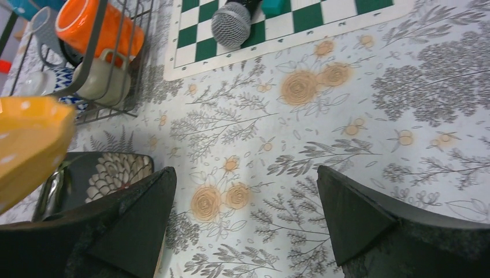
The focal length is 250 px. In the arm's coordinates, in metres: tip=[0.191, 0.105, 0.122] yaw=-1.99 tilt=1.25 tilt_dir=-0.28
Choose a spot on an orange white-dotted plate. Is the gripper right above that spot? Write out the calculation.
Orange white-dotted plate: pixel (36, 119)
Going straight down, the gripper lands at: (294, 197)
Error right in the image ≈ -0.189 m
Error up in the image ≈ 0.060 m
Image right, in the arm's axes = (cos(yaw), sin(yaw)) = (cos(-1.99), sin(-1.99)) = (-0.407, -0.913)
Image up, in the arm's axes = (-sin(yaw), cos(yaw)) = (0.913, -0.407)
Move = error right * image right + error up * image up = -0.189 * (-0.407, -0.913) + 0.060 * (0.913, -0.407) = (0.132, 0.148) m
Target = tip + move = (0.191, 0.105) + (0.132, 0.148) = (0.323, 0.253) m
Distance to move = sqrt(0.132^2 + 0.148^2) = 0.198 m
Lined up (within 0.02 m)? 0.198 >= 0.02, so no
